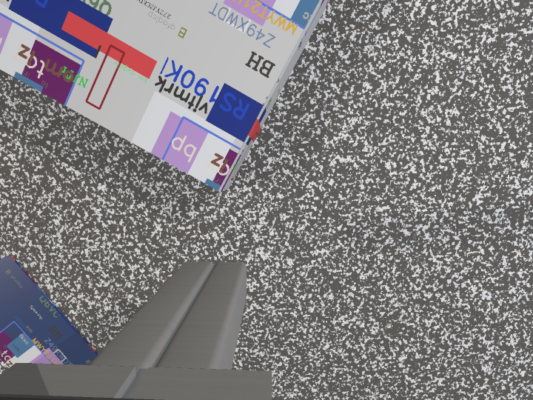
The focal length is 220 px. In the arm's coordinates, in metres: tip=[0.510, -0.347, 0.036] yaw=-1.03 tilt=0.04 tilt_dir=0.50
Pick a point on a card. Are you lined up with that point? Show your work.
Card: at (35, 324)
Going straight down, the gripper lands at: (231, 250)
Error right in the image ≈ -0.125 m
Error up in the image ≈ -0.050 m
Image right, in the arm's axes = (cos(yaw), sin(yaw)) = (cos(-1.03), sin(-1.03)) = (0.515, -0.857)
Image up, in the arm's axes = (-sin(yaw), cos(yaw)) = (0.857, 0.515)
Move = error right × image right + error up × image up = -0.125 × (0.515, -0.857) + (-0.050) × (0.857, 0.515) = (-0.107, 0.081) m
Goal = tip + move = (0.510, -0.347) + (-0.107, 0.081) = (0.403, -0.266) m
Length of the move = √((-0.107)² + 0.081²) = 0.134 m
Lined up (within 0.02 m)? 0.134 ≥ 0.02, so no
